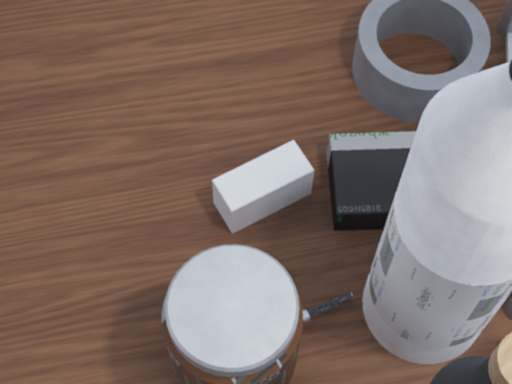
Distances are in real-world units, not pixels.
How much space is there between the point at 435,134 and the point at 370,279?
0.659 feet

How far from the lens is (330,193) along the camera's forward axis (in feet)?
2.245

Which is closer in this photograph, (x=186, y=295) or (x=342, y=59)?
(x=186, y=295)

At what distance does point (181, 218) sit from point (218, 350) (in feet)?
0.563

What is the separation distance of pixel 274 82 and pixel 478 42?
0.166 metres

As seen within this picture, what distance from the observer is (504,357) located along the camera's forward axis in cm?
39.4

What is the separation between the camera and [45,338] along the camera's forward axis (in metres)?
0.635

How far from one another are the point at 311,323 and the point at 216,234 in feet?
0.326

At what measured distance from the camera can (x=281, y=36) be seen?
2.484 feet

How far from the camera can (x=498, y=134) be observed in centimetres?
39.9

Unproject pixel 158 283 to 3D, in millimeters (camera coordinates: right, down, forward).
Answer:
(-72, 67, 654)

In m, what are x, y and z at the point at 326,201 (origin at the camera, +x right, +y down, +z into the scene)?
(0.055, 0.007, 0.686)

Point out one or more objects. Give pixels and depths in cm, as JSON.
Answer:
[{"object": "bolt", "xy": [326, 306], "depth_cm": 64.0}, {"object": "jar", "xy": [232, 318], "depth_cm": 53.7}]

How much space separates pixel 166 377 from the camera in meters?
0.623

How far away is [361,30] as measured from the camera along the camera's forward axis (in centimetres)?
70.2

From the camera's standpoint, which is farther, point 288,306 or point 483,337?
point 483,337

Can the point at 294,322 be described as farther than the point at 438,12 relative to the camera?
No

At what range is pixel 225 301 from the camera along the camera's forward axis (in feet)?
1.779
